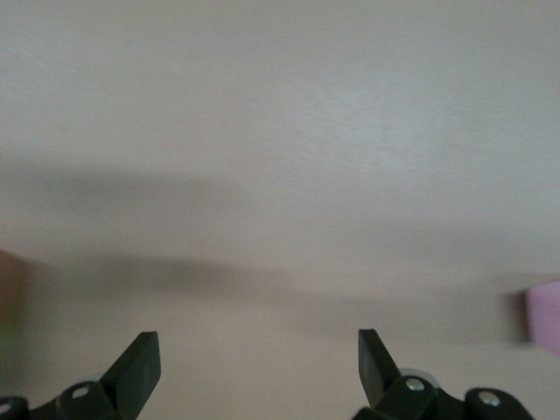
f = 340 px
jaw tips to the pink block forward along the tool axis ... 150mm
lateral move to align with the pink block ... right: 262mm
